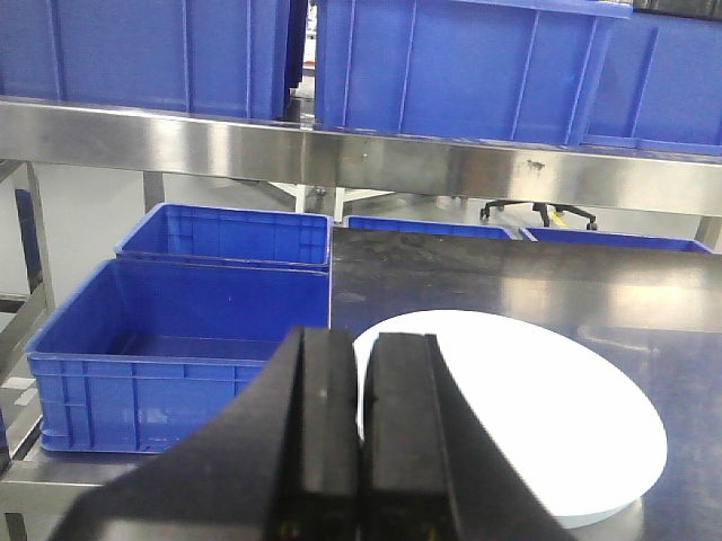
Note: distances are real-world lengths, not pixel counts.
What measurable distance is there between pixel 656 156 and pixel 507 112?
0.606 feet

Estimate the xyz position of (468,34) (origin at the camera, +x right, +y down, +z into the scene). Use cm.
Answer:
(13.6, -23.6, 62.8)

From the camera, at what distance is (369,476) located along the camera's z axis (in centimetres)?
7.7

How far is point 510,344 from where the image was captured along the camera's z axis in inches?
15.44

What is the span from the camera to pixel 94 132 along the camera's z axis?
581 millimetres

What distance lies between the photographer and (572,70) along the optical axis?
641 mm

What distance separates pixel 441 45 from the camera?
0.633 meters

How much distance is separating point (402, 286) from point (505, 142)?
25.6 centimetres

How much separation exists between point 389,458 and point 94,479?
0.853 meters

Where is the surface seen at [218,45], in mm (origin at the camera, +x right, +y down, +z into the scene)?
(-143, -222, 623)

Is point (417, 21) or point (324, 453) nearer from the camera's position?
point (324, 453)

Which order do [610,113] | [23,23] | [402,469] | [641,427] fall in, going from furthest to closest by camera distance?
[610,113]
[23,23]
[641,427]
[402,469]

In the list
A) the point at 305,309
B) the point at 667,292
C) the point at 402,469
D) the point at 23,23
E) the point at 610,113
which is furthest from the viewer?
the point at 305,309

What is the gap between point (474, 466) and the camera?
0.249 feet

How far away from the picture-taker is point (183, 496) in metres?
0.061

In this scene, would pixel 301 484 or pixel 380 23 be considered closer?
pixel 301 484

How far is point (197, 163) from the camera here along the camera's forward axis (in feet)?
1.954

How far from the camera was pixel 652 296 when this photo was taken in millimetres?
525

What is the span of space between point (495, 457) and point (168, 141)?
1.854 feet

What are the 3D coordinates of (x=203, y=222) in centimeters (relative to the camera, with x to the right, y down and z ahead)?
(-35.8, -5.6, 139.1)

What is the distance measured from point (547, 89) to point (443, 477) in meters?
0.650

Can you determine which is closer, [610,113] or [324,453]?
[324,453]

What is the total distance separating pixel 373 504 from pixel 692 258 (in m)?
0.659
